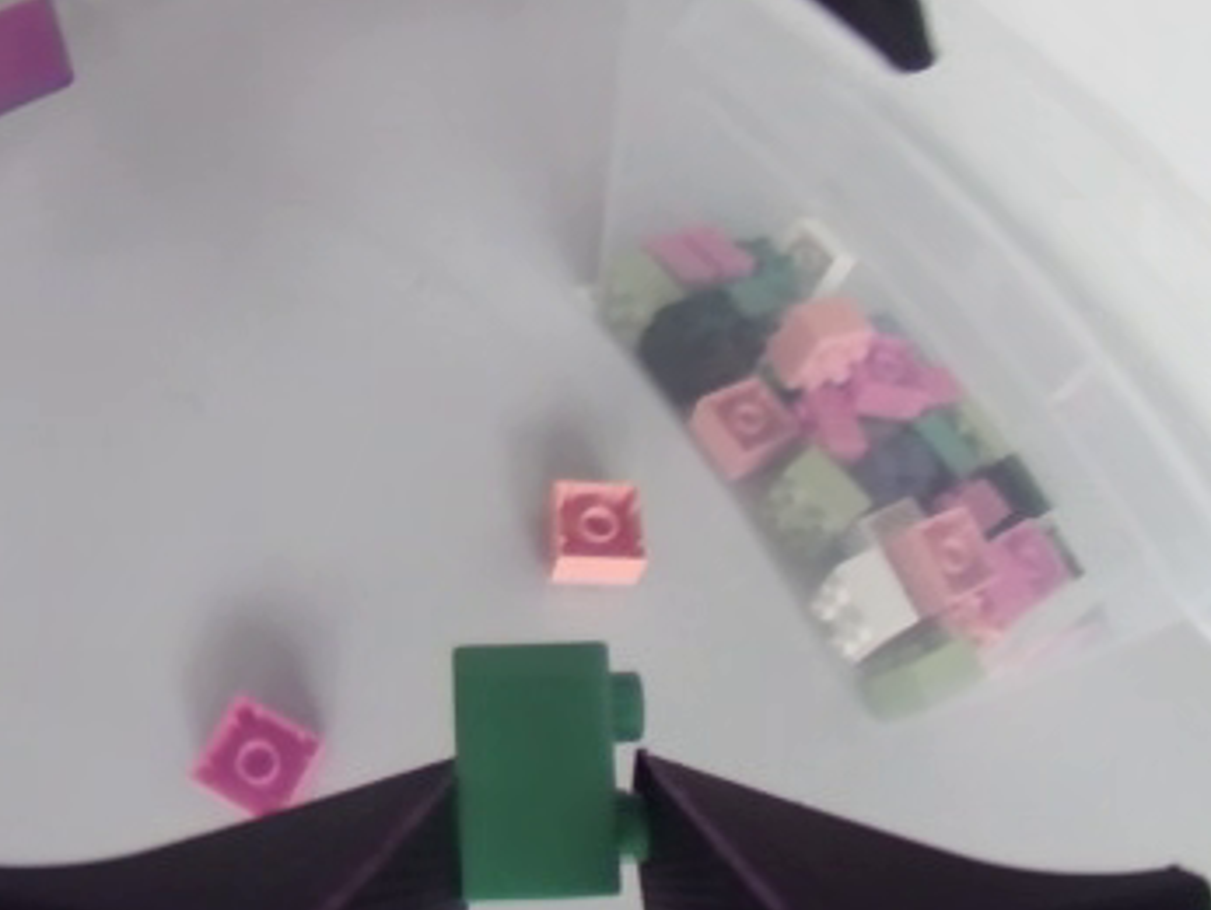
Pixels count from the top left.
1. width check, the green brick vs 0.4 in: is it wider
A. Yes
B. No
A. Yes
